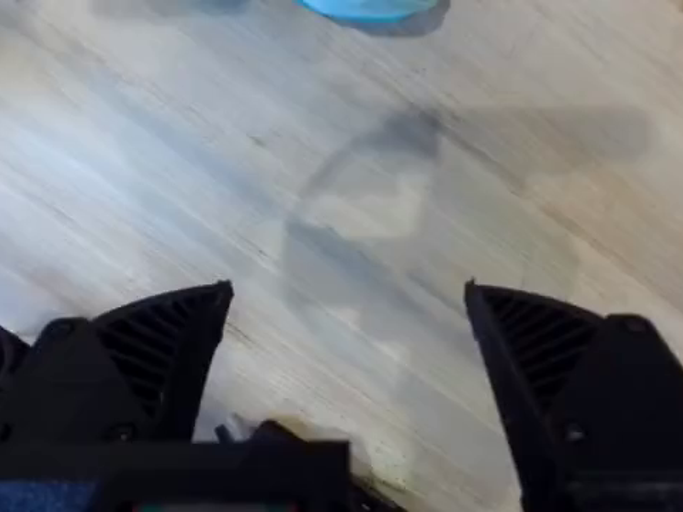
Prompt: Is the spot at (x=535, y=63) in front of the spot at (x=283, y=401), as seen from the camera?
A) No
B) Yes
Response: B

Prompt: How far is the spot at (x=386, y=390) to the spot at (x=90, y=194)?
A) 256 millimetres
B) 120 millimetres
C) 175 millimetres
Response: A

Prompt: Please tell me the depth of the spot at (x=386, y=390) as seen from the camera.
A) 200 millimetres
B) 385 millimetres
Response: B

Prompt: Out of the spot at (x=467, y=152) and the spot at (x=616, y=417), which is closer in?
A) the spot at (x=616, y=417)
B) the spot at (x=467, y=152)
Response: A

